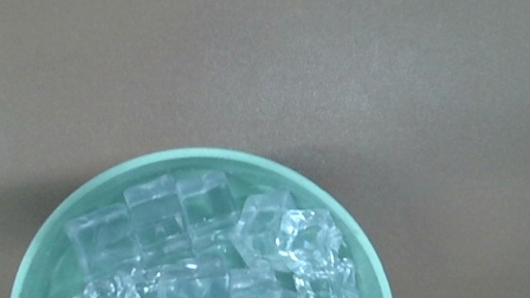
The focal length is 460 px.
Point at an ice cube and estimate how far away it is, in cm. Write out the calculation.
Location: (157, 219)
Endpoints: (148, 182), (170, 262)
Size in pixels = sqrt((170 - 148)^2 + (262 - 182)^2) = 83 px
Physical size: about 3.0 cm
Depth = focal length * physical size / size in pixels = 460 * 3.0 / 83 = 16.6 cm
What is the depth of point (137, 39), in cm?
20.0
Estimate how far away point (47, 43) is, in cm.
20.0
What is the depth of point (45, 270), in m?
0.161
